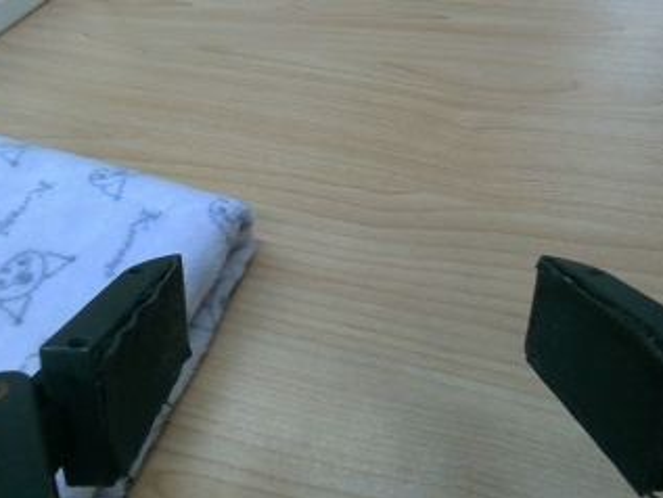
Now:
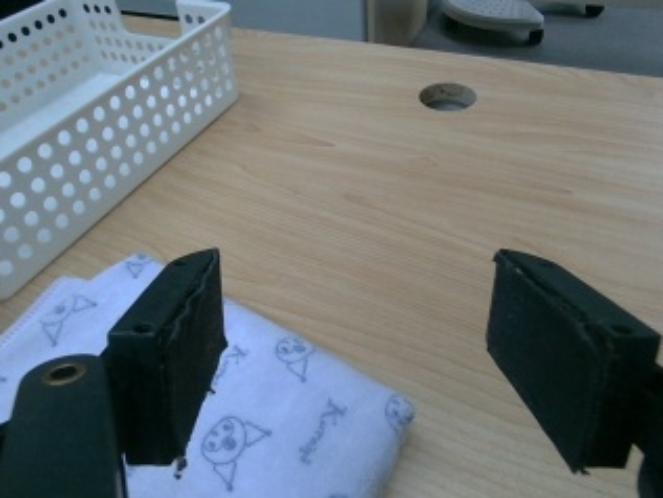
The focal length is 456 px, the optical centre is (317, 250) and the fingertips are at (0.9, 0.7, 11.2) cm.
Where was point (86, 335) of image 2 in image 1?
out of view
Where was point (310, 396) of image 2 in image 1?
[123, 211]
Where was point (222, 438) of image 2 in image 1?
[15, 274]
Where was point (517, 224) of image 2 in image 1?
[390, 51]
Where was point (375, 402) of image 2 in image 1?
[198, 203]
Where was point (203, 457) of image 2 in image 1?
out of view
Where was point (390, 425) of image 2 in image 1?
[213, 221]
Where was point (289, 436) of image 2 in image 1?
[96, 256]
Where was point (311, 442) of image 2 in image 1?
[119, 254]
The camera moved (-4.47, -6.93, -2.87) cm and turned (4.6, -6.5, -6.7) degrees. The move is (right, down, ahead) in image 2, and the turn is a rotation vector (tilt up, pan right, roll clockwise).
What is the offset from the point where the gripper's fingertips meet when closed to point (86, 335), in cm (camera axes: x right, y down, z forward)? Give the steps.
In image 1: out of view, so can't triangulate
Depth by eye ≈ 22.7 cm
Right of the camera = (x - centre x) × depth / focal length = (86 - 317) × 22.7 / 456 = -11.5 cm
Down from the camera = (y - centre y) × depth / focal length = (335 - 250) × 22.7 / 456 = 4.2 cm
From the fingertips = (right, down, depth) - fingertips = (-11.5, 4.2, 22.7) - (0.9, 0.7, 11.2) = (-12.4, 3.5, 11.5) cm
Is that point where the fingertips would close? no
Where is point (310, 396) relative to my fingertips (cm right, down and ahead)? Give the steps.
In image 1: (123, 211)
Lens distortion: small
With the camera's turn undone = (123, 211) rotated by (-4.6, 6.5, 6.7) degrees = (186, 230)
Disparity in y = 230 - 396 = -166 px
Pixels from centre = 230 - 250 = -20 px
Depth = (focal length × move down - pixels from centre × move ahead) / disparity = (456 × (-6.93) - (-20) × (-2.87)) / (-166) = (-3160.08 - 57.4) / (-166) = -3217.48 / (-166) = 19.4 cm
Right of the camera = (x - centre x) × depth / focal length = (310 - 317) × 19.4 / 456 = -0.3 cm
Down from the camera = (y - centre y) × depth / focal length = (396 - 250) × 19.4 / 456 = 6.2 cm
From the fingertips = (right, down, depth) - fingertips = (-0.3, 6.2, 19.4) - (0.9, 0.7, 11.2) = (-1.2, 5.5, 8.2) cm
Is that point where the fingertips would close? no
